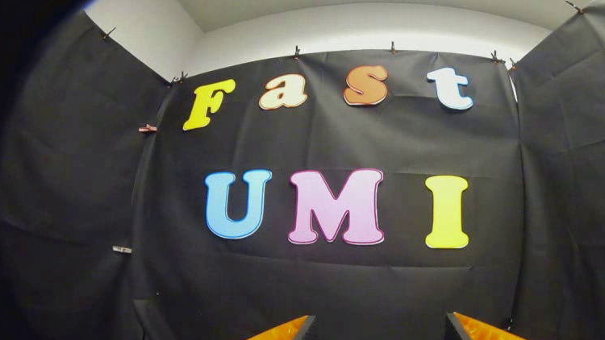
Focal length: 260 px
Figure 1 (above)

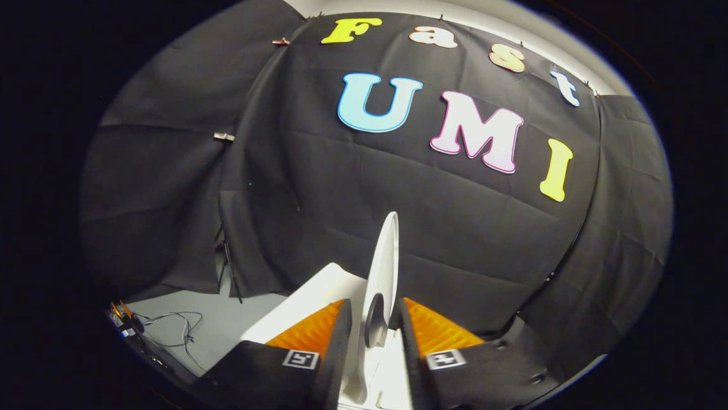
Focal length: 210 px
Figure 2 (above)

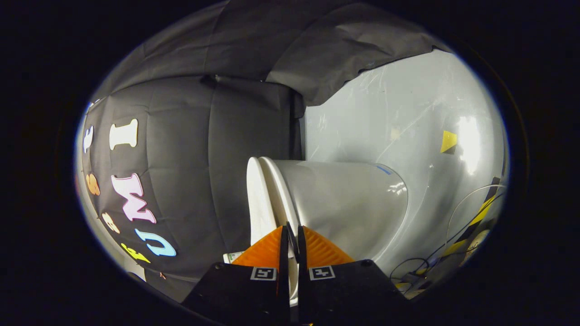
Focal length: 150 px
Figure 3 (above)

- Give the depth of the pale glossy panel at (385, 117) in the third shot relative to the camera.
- 0.358 m
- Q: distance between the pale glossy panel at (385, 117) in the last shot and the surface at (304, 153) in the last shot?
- 0.553 m
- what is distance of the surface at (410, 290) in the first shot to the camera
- 0.727 m
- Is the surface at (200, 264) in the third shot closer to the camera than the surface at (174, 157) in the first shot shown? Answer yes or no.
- yes
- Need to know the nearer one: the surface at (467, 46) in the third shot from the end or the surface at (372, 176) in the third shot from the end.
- the surface at (372, 176) in the third shot from the end
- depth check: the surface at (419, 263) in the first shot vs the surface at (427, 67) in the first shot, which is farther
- the surface at (427, 67) in the first shot
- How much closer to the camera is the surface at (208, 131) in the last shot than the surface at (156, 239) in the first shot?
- 0.550 m
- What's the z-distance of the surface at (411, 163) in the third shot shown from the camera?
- 0.297 m
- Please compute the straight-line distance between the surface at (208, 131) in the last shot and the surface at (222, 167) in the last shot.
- 0.205 m
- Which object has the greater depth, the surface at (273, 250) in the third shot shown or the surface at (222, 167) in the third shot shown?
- the surface at (222, 167) in the third shot shown
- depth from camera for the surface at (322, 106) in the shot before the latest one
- 0.759 m
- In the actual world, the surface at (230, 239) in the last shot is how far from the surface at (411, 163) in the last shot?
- 0.974 m
